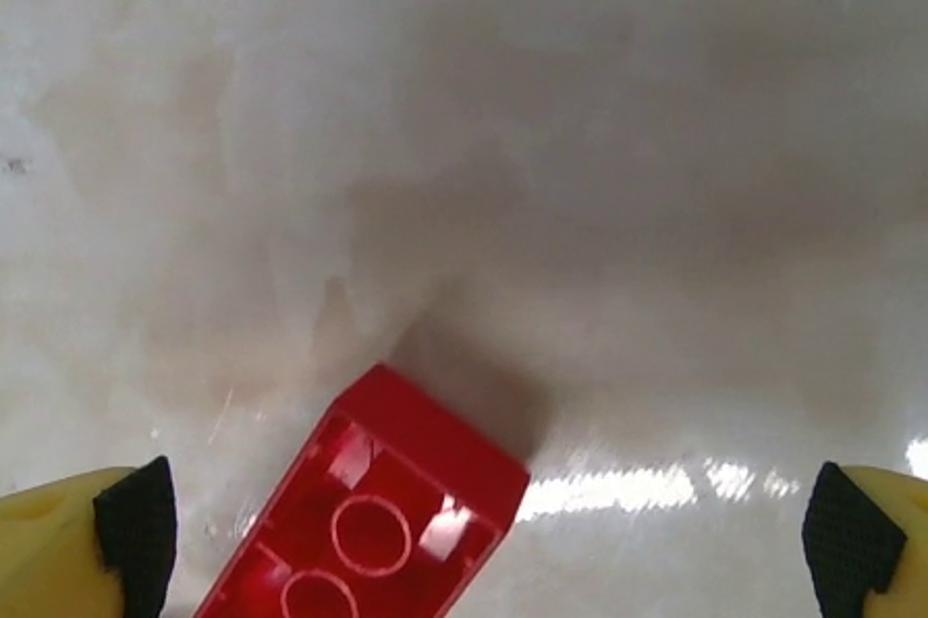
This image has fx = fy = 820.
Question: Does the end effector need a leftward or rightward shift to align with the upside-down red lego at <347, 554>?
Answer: For the upside-down red lego at <347, 554>, it's left.

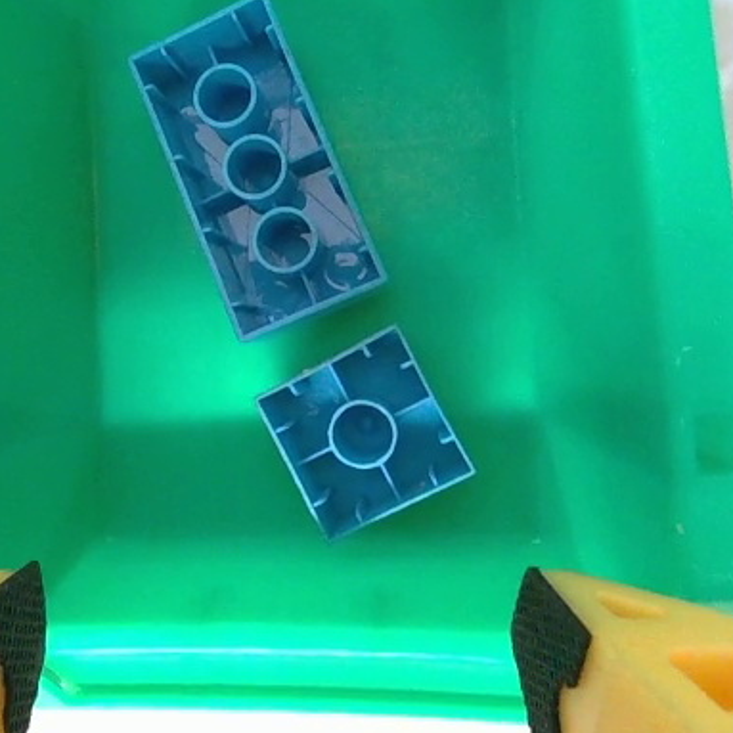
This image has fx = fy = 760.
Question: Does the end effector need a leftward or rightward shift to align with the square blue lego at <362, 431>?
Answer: For the square blue lego at <362, 431>, it's right.

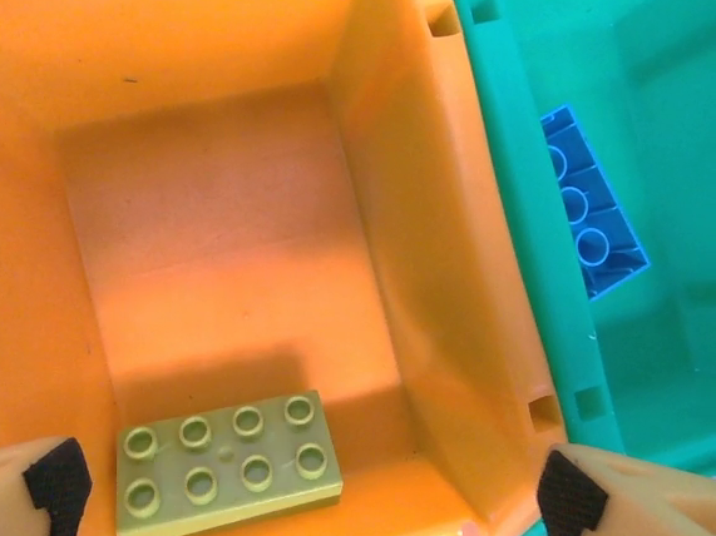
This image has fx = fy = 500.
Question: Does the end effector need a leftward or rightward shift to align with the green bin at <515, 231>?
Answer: For the green bin at <515, 231>, it's right.

